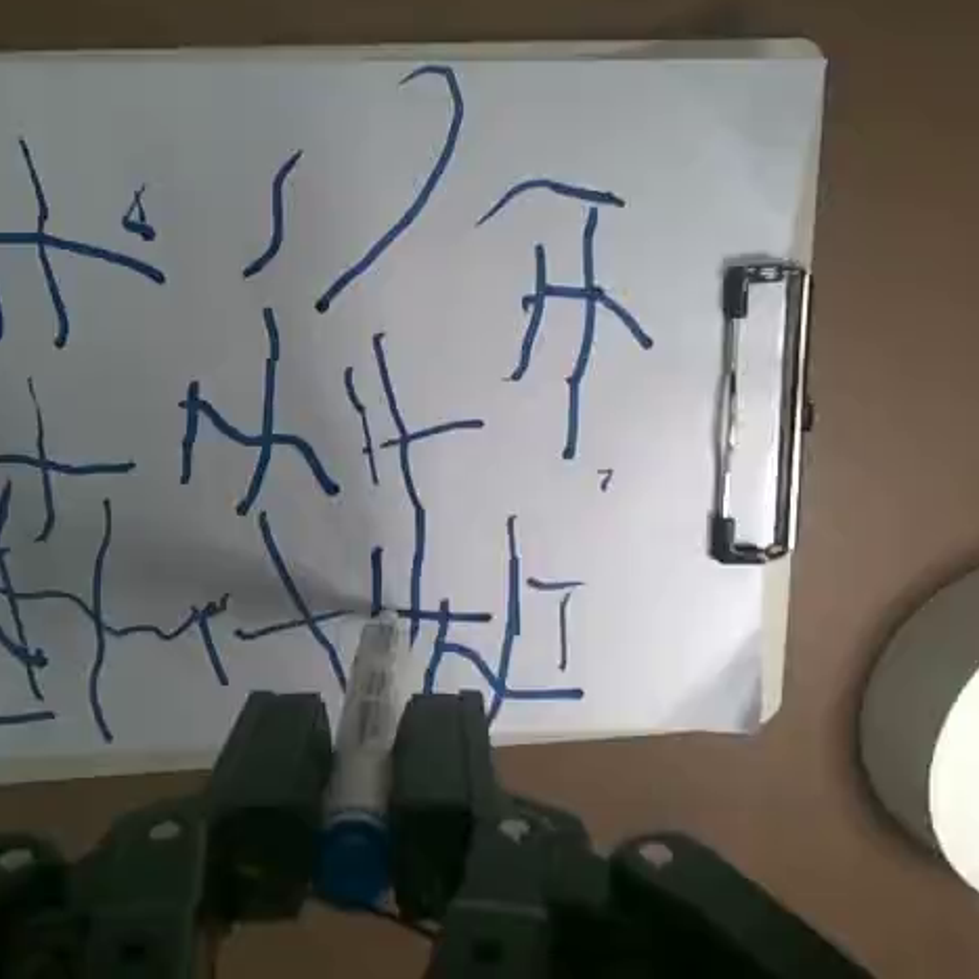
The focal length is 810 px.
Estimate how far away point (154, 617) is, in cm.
25.9
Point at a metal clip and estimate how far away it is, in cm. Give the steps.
Pixel: (762, 416)
Edges: (755, 564), (771, 258)
Apparent span = sqrt((771 - 755)^2 + (564 - 258)^2) = 306 px
Actual span ≈ 9.7 cm
Depth = focal length * actual span / apparent span = 810 * 9.7 / 306 = 25.7 cm
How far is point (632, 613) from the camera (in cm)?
27.0
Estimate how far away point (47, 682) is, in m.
0.261
